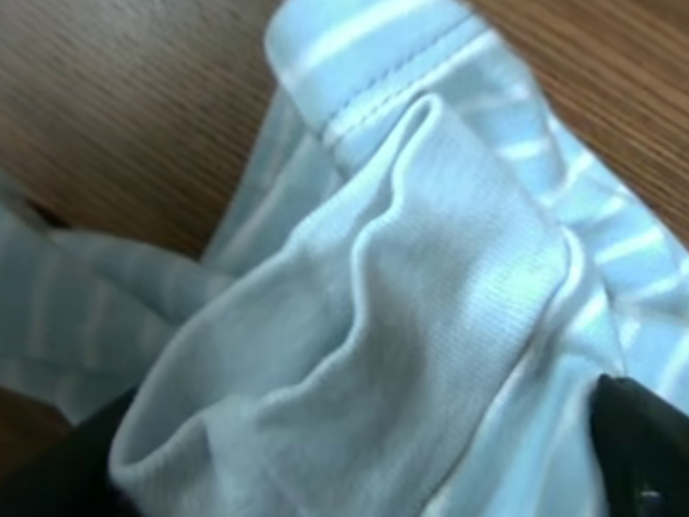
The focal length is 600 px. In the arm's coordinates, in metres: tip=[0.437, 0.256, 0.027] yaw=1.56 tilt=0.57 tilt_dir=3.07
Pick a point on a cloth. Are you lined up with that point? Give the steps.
Cloth: pixel (441, 271)
Where the gripper would land: (401, 402)
Offset right in the picture ≈ 0.006 m
Offset up in the picture ≈ 0.020 m
Picture right, in the arm's axes = (cos(yaw), sin(yaw)) = (cos(1.56), sin(1.56)) = (0.011, 1.000)
Picture up, in the arm's axes = (-sin(yaw), cos(yaw)) = (-1.000, 0.011)
Move = offset right × picture right + offset up × picture up = 0.006 × (0.011, 1.000) + 0.020 × (-1.000, 0.011) = (-0.020, 0.006) m
Goal = tip + move = (0.437, 0.256) + (-0.020, 0.006) = (0.417, 0.262) m
Length of the move = √((-0.020)² + 0.006²) = 0.021 m
Lined up (within 0.02 m)? 0.021 ≥ 0.02, so no
